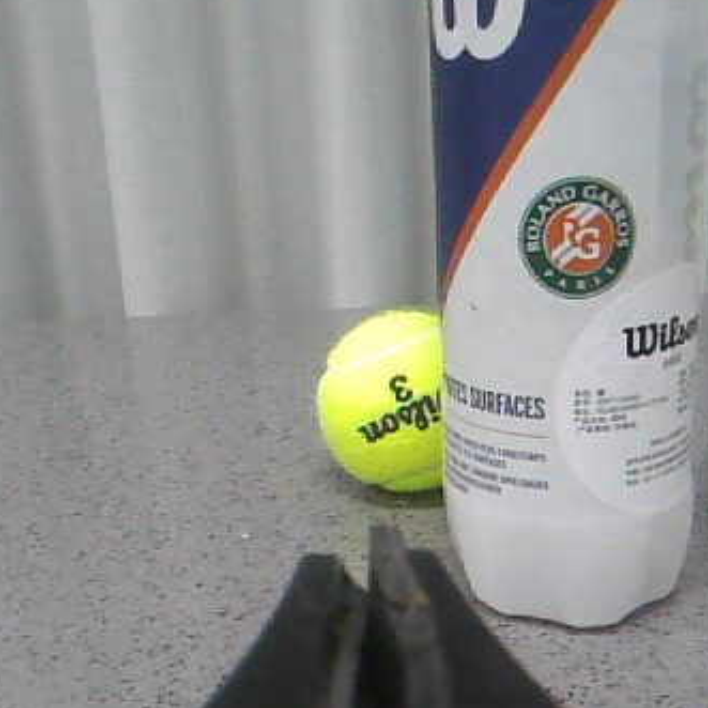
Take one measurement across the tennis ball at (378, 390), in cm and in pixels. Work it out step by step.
Real size ≈ 6.4 cm
Endpoints: (377, 315), (381, 489)
Apparent size = √((381 − 377)² + (489 − 315)²) = 174 px
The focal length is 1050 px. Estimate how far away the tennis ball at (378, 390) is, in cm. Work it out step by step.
Depth = focal length × real size / apparent size = 1050 × 6.4 / 174 = 38.6 cm
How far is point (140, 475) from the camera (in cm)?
43.1
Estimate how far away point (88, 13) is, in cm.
63.3
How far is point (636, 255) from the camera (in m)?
0.264
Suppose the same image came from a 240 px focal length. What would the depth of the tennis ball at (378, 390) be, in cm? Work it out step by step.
Depth = focal length × real size / apparent size = 240 × 6.4 / 174 = 8.8 cm
